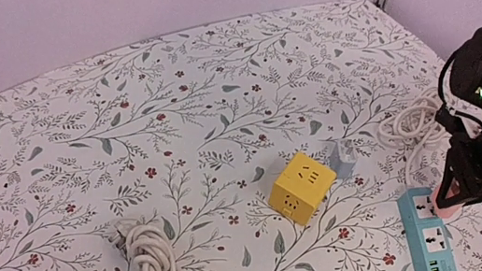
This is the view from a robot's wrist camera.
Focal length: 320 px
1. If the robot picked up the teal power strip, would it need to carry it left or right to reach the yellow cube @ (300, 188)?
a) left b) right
a)
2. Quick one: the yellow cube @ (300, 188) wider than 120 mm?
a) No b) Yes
a)
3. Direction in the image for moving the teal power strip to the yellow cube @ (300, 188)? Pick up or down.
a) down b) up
b)
